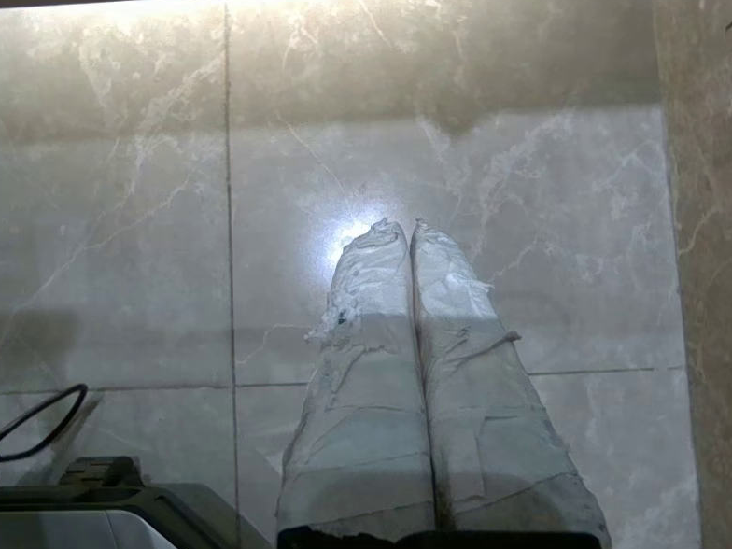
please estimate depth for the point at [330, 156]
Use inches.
31.7
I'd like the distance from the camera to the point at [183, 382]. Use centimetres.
77.7
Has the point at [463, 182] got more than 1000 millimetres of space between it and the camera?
no
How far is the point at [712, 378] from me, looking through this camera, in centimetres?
71.4
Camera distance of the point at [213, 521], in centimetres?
75.9
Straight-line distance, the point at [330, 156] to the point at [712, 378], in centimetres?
54.3
